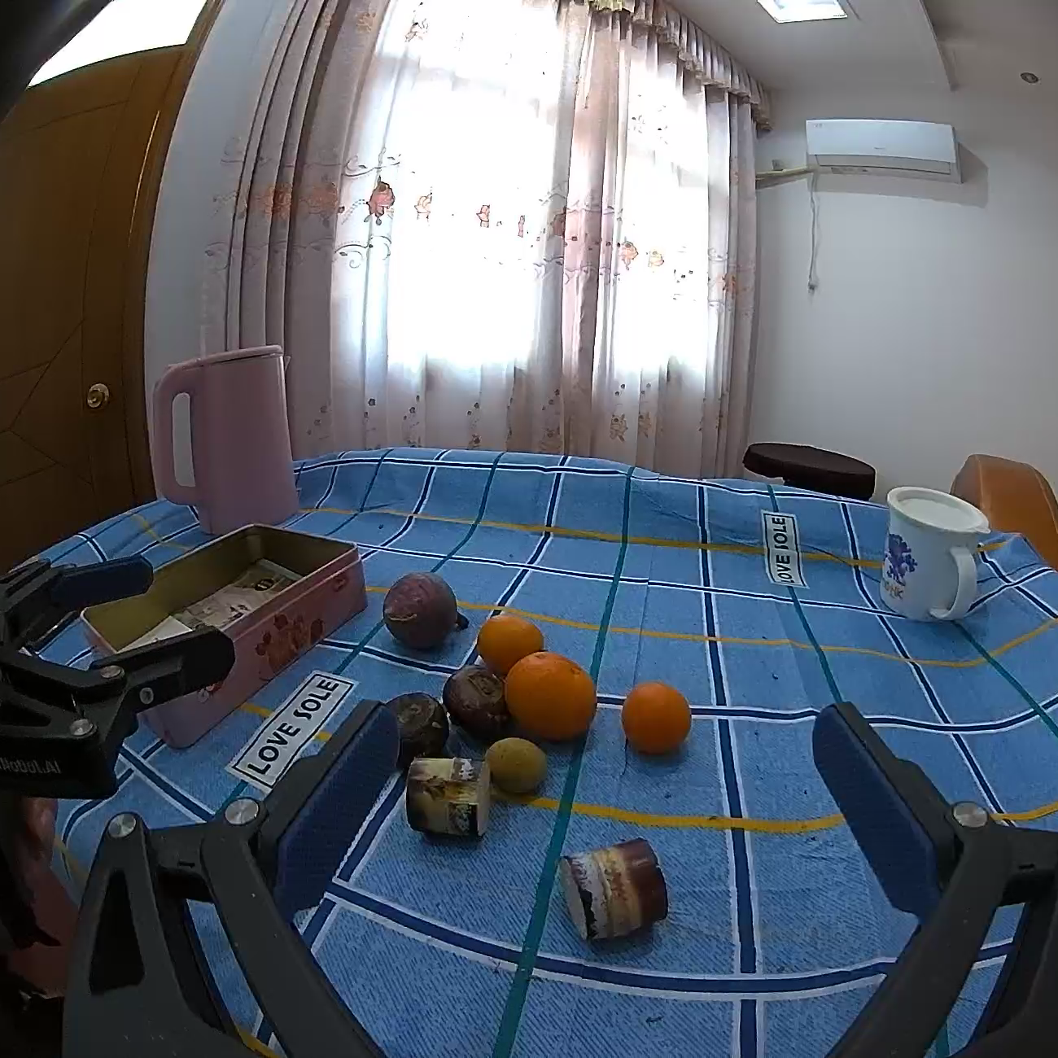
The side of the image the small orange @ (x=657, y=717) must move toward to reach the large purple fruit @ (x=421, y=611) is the left.
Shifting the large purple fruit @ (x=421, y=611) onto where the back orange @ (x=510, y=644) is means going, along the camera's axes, 2.2 inches right, 0.7 inches down and 0.2 inches back.
